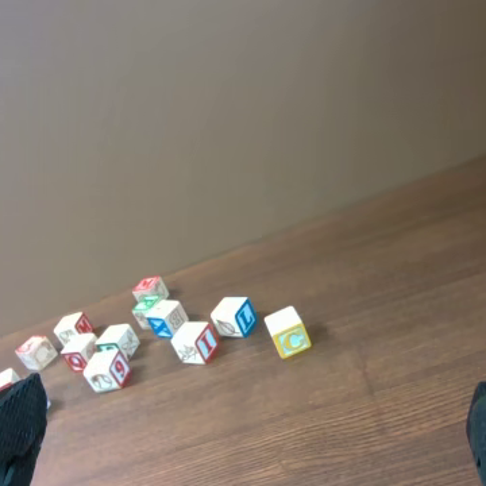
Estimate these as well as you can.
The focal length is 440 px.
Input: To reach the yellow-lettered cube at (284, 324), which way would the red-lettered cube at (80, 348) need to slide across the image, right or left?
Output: right
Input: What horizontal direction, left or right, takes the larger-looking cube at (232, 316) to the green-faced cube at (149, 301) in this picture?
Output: left
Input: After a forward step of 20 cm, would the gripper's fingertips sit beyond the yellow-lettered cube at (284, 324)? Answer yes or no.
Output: no
